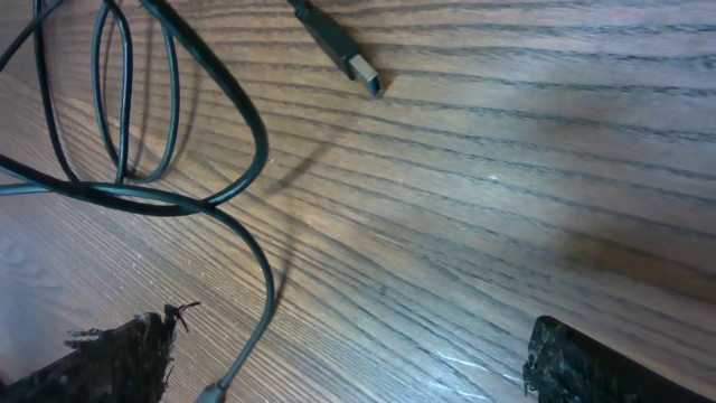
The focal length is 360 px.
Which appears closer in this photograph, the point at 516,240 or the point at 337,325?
the point at 516,240

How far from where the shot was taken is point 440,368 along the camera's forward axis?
0.477 feet

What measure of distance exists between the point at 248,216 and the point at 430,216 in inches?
3.78

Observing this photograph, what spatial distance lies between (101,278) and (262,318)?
0.561ft

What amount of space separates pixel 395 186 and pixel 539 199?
5.2 centimetres

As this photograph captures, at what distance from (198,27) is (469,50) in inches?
5.55

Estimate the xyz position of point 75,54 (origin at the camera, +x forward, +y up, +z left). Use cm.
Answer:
(25.0, 10.1, 19.4)

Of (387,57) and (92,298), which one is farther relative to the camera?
(92,298)

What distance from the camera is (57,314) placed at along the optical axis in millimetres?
326

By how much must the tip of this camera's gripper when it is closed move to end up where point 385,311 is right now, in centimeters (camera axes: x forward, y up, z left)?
(6.0, -1.3, -1.3)

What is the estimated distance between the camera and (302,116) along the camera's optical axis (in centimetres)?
16.2

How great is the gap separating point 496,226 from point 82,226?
11.87 inches

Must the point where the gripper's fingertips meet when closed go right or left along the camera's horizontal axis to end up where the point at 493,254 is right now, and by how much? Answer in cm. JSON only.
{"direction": "right", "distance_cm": 5.0}

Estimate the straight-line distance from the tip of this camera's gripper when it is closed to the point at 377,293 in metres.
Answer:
0.061

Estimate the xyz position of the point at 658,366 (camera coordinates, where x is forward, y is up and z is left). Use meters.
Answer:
(0.109, -0.051, -0.092)

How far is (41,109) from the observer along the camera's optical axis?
28.5 centimetres

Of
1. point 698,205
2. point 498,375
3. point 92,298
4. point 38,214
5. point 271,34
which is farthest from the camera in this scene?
point 38,214

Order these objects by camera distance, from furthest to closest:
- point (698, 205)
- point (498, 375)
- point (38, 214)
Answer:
point (38, 214) > point (498, 375) > point (698, 205)

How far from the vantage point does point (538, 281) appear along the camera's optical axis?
0.123m

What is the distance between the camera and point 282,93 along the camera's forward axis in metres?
0.166

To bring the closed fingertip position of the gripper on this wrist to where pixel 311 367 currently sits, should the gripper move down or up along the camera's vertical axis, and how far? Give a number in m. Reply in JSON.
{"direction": "down", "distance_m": 0.049}

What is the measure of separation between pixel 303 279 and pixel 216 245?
0.200ft

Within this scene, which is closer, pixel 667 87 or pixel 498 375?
pixel 667 87

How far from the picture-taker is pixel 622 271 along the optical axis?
0.111 m

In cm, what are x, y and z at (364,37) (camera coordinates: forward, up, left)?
(14.2, 6.4, -0.4)

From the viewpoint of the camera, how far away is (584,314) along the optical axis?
117 millimetres

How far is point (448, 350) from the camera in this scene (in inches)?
5.62
